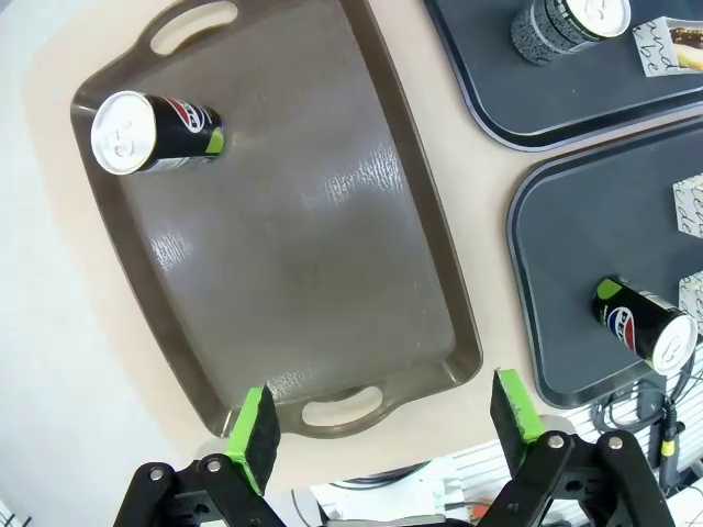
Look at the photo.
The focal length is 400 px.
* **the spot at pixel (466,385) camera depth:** 386 millimetres
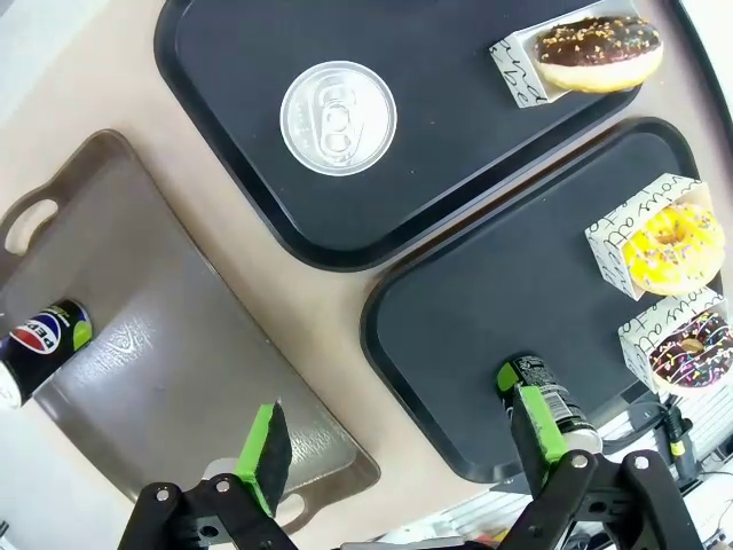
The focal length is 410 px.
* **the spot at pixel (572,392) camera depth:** 373 millimetres
